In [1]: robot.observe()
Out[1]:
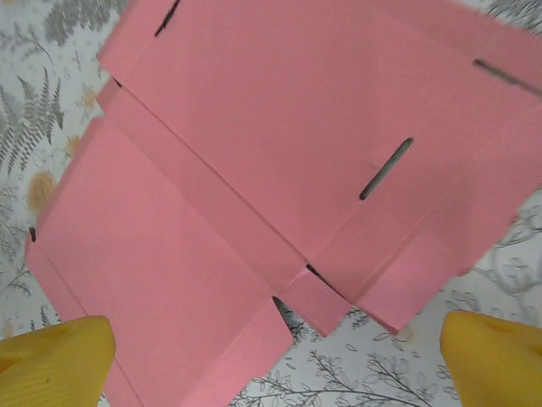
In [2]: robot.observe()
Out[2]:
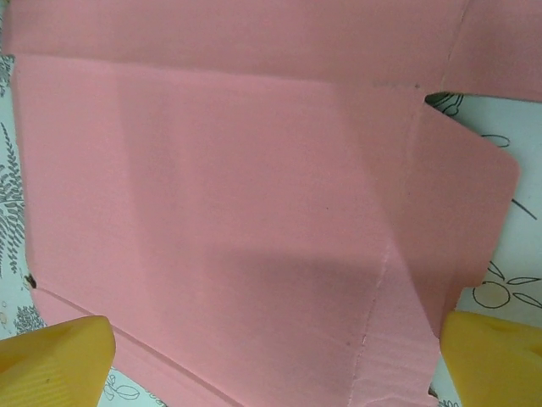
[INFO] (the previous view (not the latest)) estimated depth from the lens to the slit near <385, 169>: 17.8 cm
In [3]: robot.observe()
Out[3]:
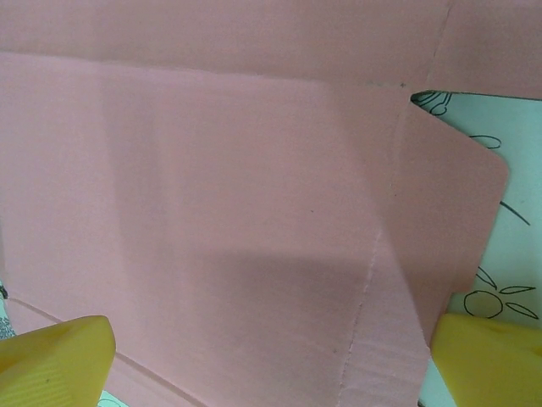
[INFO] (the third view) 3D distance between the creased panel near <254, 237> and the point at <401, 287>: 4.9 cm
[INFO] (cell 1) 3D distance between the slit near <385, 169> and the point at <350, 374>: 11.1 cm
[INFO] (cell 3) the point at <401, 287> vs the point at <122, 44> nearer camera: the point at <401, 287>
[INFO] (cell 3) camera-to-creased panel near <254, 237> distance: 11.3 cm
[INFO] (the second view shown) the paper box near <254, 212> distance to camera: 12.1 cm
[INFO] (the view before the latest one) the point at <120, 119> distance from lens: 14.5 cm
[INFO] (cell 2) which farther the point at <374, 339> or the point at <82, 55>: the point at <82, 55>
